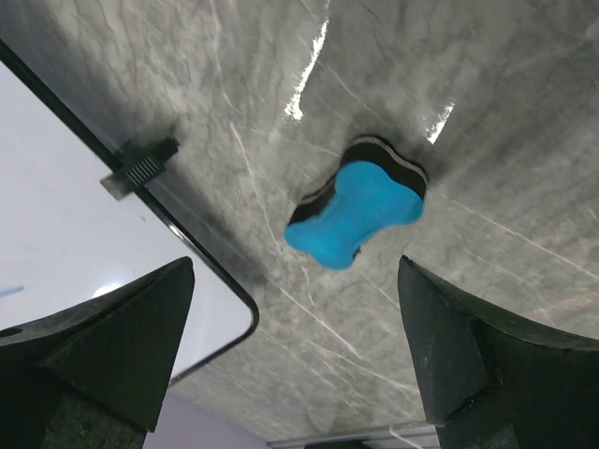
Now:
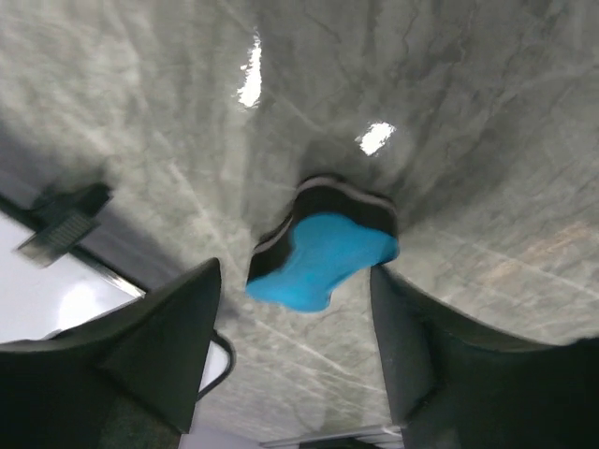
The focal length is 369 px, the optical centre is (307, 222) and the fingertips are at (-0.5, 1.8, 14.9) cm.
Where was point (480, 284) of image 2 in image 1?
[487, 259]
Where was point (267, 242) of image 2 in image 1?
[309, 198]
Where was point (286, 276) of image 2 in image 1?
[323, 222]
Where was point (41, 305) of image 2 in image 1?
[109, 235]
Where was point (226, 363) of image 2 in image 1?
[249, 322]
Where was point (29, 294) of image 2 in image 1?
[101, 224]
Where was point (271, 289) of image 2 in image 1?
[307, 235]
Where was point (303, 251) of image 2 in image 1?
[342, 196]
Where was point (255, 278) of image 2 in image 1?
[296, 222]
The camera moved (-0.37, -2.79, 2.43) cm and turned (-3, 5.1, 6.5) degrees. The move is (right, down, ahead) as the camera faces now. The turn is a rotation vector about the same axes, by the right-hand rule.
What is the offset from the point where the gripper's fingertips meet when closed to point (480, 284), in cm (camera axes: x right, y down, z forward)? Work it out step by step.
Same point in image 1: (487, 259)
Lens distortion: small
With the camera's turn undone = (487, 259) rotated by (3, -5.1, -6.5) degrees = (449, 221)
Shift in y = 221 - 284 = -63 px
Pixels from centre = 221 - 222 = -1 px
Depth = (focal length * move down - pixels from centre * move ahead) / shift = (369 * (-2.79) - (-1) * 2.43) / (-63) = (-1029.51 - (-2.43)) / (-63) = -1027.08 / (-63) = 16.3 cm
Right of the camera = (x - centre x) * depth / focal length = (480 - 307) * 16.3 / 369 = 7.6 cm
Down from the camera = (y - centre y) * depth / focal length = (284 - 222) * 16.3 / 369 = 2.7 cm
Offset = (right, down, depth) - fingertips = (7.6, 2.7, 16.3) - (-0.5, 1.8, 14.9) = (8.1, 0.9, 1.4) cm
Between the fingers? no
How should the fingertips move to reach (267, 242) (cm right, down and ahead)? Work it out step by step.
Same point in image 1: (309, 198)
Lens distortion: small
With the camera's turn undone = (309, 198) rotated by (3, -5.1, -6.5) degrees = (272, 180)
Shift in y = 180 - 242 = -62 px
Pixels from centre = 180 - 222 = -42 px
Depth = (focal length * move down - pixels from centre * move ahead) / shift = (369 * (-2.79) - (-42) * 2.43) / (-62) = (-1029.51 - (-102.06)) / (-62) = -927.45 / (-62) = 15.0 cm
Right of the camera = (x - centre x) * depth / focal length = (267 - 307) * 15.0 / 369 = -1.6 cm
Down from the camera = (y - centre y) * depth / focal length = (242 - 222) * 15.0 / 369 = 0.8 cm
Offset = (right, down, depth) - fingertips = (-1.6, 0.8, 15.0) - (-0.5, 1.8, 14.9) = (-1.1, -1.0, 0.1) cm
Between the fingers? maybe
